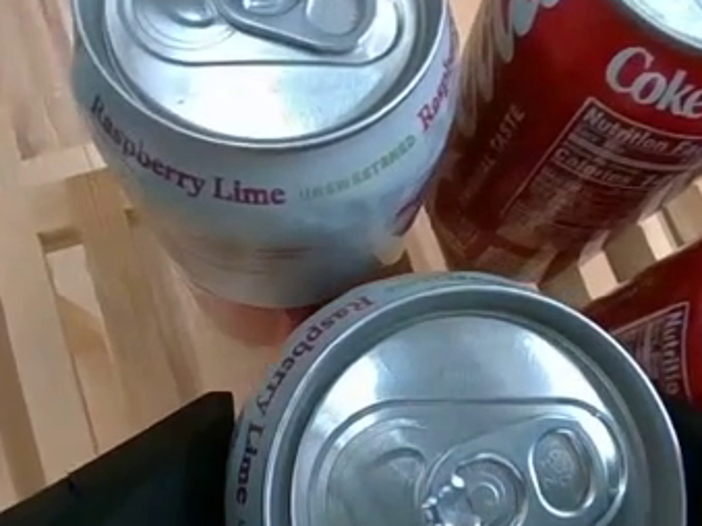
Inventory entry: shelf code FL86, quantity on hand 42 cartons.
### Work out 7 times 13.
91

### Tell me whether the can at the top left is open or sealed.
Sealed

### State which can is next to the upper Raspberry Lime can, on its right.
A red Coke can is to the right of the upper Raspberry Lime can.

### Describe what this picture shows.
Two pale Raspberry Lime cans and two red cans, one of them marked Coke, are seen close up over a light wooden slatted surface, with dark shapes at the bottom edge.

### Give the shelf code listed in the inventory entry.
The shelf code listed is FL86.

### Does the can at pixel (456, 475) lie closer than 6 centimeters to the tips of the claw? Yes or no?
Yes.

